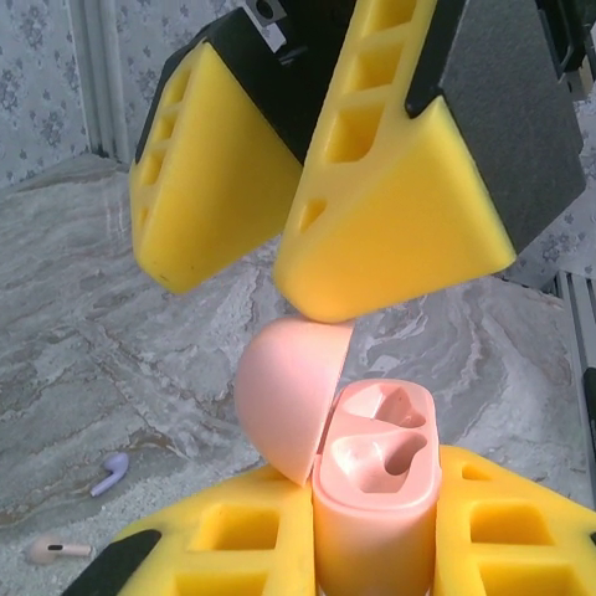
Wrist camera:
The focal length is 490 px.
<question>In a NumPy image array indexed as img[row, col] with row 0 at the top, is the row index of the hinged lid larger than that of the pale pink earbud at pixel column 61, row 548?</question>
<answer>no</answer>
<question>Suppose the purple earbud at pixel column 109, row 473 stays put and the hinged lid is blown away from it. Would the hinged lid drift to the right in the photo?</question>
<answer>yes</answer>
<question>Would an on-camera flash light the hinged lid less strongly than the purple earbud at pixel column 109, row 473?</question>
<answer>no</answer>
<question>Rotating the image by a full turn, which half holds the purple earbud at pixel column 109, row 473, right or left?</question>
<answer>left</answer>
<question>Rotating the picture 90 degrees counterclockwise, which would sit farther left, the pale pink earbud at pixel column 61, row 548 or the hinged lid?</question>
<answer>the hinged lid</answer>
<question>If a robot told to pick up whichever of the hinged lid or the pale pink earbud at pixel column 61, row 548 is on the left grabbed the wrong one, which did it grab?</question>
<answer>the hinged lid</answer>
